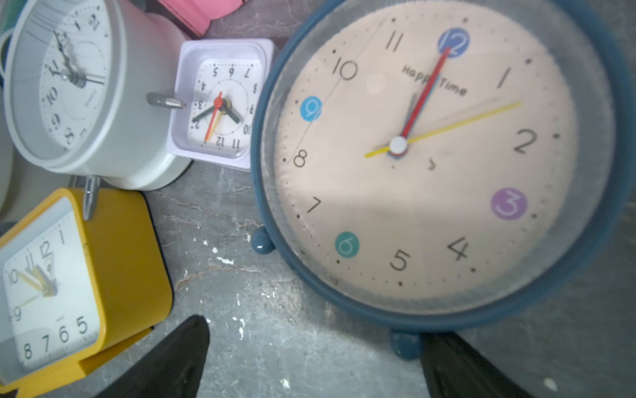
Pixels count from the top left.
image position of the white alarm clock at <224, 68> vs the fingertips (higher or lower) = Higher.
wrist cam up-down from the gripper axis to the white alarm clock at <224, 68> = Up by 9.3 centimeters.
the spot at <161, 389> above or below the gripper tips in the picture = Below.
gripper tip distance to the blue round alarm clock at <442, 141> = 8.7 centimeters.
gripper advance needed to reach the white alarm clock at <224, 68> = 7.8 centimeters.
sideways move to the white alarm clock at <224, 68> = Left by 5.0 centimeters.
